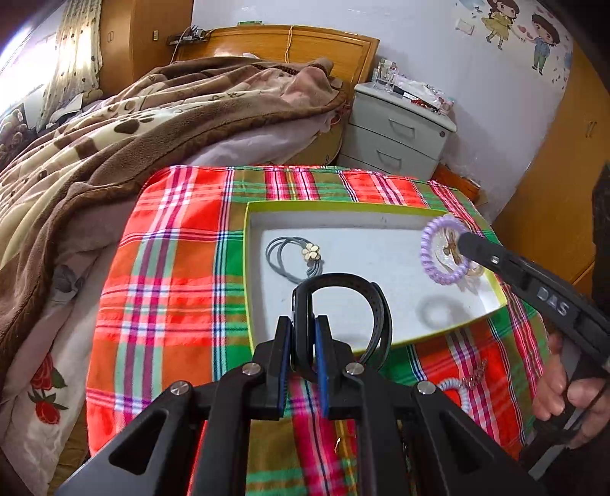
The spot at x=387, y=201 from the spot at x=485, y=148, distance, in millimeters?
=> 1173
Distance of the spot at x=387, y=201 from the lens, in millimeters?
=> 303
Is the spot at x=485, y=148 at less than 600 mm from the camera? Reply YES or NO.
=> NO.
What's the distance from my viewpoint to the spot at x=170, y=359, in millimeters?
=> 146
